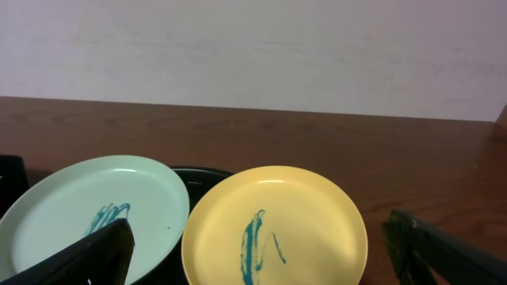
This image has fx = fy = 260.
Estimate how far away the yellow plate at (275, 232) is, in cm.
26.3
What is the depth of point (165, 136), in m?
0.492
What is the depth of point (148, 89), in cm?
60.1
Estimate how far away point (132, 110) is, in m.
0.585
